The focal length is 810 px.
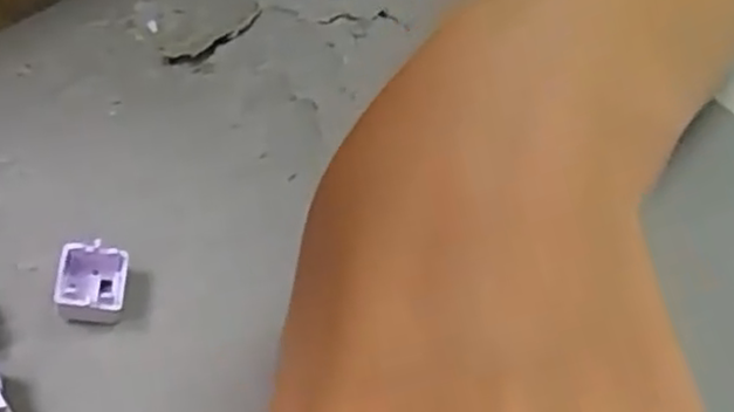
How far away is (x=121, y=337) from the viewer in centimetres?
24.1

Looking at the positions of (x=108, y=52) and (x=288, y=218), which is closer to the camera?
(x=288, y=218)

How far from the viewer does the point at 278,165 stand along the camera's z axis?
0.28 metres

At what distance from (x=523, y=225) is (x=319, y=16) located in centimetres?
18.7

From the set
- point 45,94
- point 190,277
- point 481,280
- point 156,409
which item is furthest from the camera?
point 45,94

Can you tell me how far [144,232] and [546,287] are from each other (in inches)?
6.25

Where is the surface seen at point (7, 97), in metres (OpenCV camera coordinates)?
(-0.133, -0.040, 0.287)

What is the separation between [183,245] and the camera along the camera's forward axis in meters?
0.26

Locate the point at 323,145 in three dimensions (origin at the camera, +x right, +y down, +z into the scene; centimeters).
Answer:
(-1.5, -2.1, 28.2)

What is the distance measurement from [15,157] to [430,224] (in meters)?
0.19

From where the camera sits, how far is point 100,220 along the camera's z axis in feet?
0.86

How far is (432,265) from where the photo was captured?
0.14 meters

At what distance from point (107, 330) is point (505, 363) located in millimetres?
148

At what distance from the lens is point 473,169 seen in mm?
143

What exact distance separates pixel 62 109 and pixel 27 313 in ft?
0.26

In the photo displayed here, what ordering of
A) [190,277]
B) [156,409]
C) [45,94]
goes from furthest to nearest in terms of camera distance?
[45,94] → [190,277] → [156,409]

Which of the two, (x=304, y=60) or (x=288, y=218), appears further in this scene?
(x=304, y=60)

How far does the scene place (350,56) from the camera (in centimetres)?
30.2

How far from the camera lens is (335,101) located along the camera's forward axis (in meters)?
0.29

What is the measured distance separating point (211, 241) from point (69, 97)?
0.266 feet

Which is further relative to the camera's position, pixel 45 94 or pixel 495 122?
pixel 45 94

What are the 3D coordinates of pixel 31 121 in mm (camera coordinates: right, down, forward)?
(-121, -31, 281)

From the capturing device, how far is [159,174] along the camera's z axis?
274 millimetres
